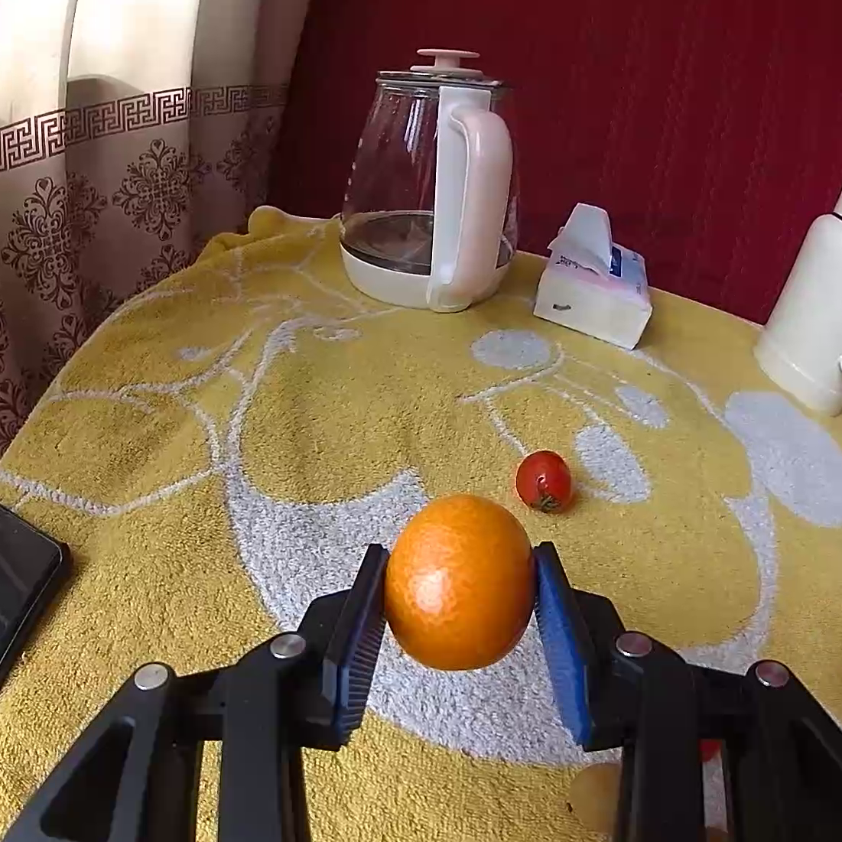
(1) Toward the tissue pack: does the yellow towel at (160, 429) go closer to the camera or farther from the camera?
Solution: farther
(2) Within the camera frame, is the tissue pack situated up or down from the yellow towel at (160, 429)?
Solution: up
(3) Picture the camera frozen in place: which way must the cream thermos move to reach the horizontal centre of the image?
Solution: left
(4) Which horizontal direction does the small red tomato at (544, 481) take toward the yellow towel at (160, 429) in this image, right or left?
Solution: left
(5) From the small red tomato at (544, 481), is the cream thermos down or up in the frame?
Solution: up
